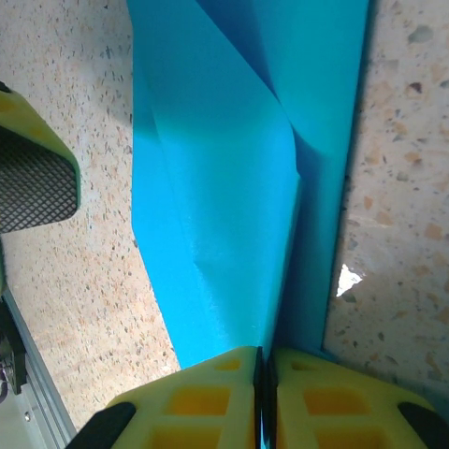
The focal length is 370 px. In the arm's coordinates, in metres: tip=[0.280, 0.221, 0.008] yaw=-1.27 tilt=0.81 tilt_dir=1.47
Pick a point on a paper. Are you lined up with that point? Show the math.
Paper: pixel (213, 187)
Where the gripper would land if it went straight down: (278, 357)
Gap right in the picture ≈ -0.018 m
Gap up in the picture ≈ 0.044 m
Picture right, in the arm's axes = (cos(yaw), sin(yaw)) = (cos(-1.27), sin(-1.27)) = (0.296, -0.955)
Picture up, in the arm's axes = (-sin(yaw), cos(yaw)) = (0.955, 0.296)
Move = gap right × picture right + gap up × picture up = -0.018 × (0.296, -0.955) + 0.044 × (0.955, 0.296) = (0.037, 0.030) m
Target = tip + move = (0.280, 0.221) + (0.037, 0.030) = (0.317, 0.251) m
Distance to move = √(0.037² + 0.030²) = 0.048 m
Lined up (within 0.02 m)? 0.048 ≥ 0.02, so no
